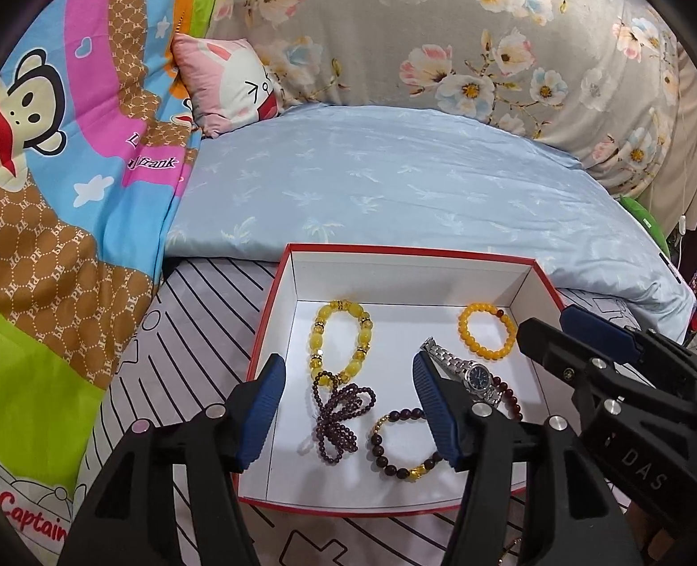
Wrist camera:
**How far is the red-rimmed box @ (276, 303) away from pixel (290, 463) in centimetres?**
10.9

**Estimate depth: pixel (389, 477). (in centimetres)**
14.3

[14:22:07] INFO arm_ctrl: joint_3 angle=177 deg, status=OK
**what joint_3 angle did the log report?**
The log reported a joint_3 angle of 177 deg.

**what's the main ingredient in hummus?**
Chickpeas

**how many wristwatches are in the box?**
There is one wristwatch in the box.

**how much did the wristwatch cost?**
I can't tell the watch's price from a photo.

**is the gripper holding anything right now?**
No, the jaws are open with nothing held between them.

